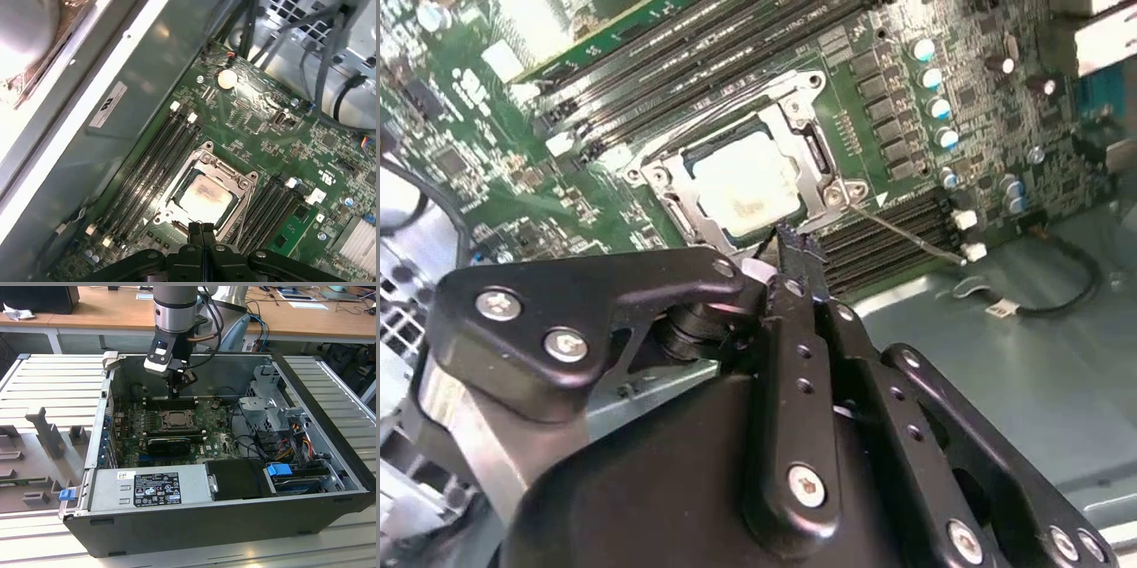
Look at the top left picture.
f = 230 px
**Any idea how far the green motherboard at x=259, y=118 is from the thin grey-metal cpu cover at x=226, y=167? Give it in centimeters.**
I'd say 6.2 cm.

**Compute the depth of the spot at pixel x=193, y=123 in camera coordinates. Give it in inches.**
Looks like 9.1 in.

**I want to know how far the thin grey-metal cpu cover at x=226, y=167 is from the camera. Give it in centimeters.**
Around 23.5 cm.

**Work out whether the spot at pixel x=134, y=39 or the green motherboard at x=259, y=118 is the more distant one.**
Farther: the green motherboard at x=259, y=118

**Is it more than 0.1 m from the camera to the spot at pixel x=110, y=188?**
yep

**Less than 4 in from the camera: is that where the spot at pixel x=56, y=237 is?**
nope

